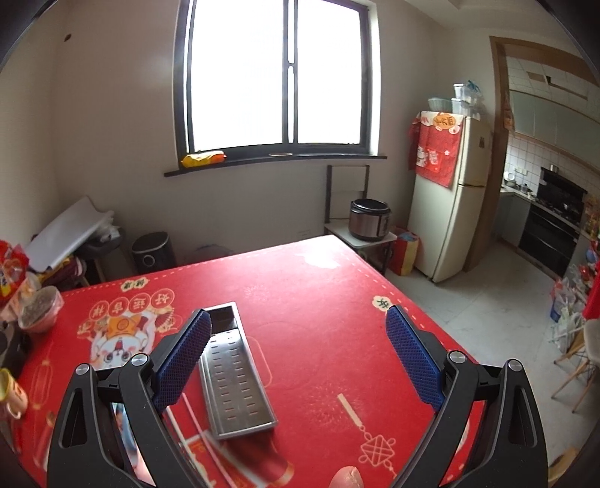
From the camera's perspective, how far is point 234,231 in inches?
56.38

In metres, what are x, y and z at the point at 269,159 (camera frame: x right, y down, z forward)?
(-0.156, -0.535, 1.308)

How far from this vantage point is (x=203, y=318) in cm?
10.8

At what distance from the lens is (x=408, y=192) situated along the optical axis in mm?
1890

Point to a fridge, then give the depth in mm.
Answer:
[450,195], 1377 mm

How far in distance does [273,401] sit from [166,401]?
326 millimetres

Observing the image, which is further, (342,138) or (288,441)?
(342,138)

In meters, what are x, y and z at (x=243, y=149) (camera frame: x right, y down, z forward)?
(-0.330, -0.629, 1.342)

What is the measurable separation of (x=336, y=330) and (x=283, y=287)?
0.614 feet

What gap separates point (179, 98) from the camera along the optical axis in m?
0.987

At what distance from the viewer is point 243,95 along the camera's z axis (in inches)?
46.84

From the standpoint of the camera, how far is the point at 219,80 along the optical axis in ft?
3.543

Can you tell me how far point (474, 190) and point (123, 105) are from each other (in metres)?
2.397

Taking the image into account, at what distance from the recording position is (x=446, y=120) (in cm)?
121.0

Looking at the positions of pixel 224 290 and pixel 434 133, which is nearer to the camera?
pixel 224 290

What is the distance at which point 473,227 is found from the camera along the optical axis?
1.549m

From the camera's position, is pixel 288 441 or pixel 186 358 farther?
pixel 288 441

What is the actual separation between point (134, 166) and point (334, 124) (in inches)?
54.54
